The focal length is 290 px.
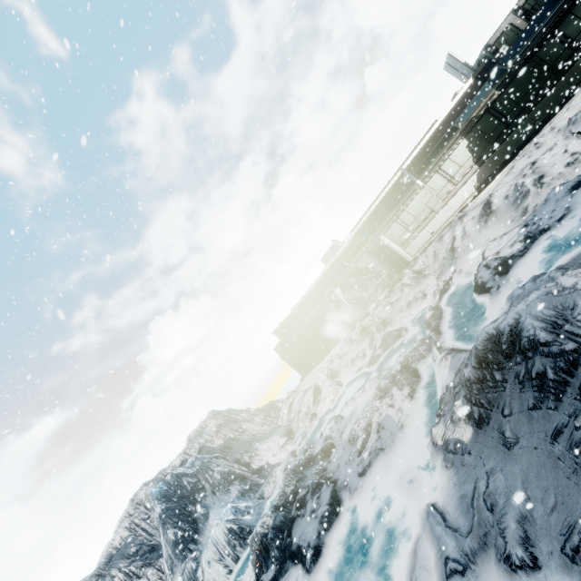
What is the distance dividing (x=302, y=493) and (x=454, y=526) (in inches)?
263

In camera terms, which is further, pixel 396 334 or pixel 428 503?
pixel 396 334

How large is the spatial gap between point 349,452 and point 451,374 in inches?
190

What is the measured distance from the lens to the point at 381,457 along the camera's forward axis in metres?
8.93

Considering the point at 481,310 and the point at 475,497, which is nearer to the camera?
the point at 475,497

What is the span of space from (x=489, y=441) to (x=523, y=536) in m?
1.60

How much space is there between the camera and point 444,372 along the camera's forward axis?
9.22 m

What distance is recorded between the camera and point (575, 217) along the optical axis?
906 cm

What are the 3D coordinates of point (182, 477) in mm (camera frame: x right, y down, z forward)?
(-7412, 12916, 20016)

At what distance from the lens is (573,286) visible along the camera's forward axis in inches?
189

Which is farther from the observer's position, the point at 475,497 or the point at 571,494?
the point at 475,497

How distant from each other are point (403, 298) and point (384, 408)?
8125 mm

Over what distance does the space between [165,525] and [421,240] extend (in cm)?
2363

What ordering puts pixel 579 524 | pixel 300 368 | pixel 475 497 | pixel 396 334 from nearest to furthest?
pixel 579 524, pixel 475 497, pixel 396 334, pixel 300 368

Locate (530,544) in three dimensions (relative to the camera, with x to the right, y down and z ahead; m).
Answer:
(3.38, 3.58, 4.09)

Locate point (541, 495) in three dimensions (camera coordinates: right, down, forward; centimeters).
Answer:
(369, 301, 427)

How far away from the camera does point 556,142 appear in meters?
12.0

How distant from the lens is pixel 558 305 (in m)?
4.90

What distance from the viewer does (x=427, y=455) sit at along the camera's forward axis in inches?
298

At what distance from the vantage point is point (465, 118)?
16.7m

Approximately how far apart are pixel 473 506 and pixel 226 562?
42.6 feet

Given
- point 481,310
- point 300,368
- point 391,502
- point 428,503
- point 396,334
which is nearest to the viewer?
point 428,503

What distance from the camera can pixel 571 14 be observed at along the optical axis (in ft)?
44.0
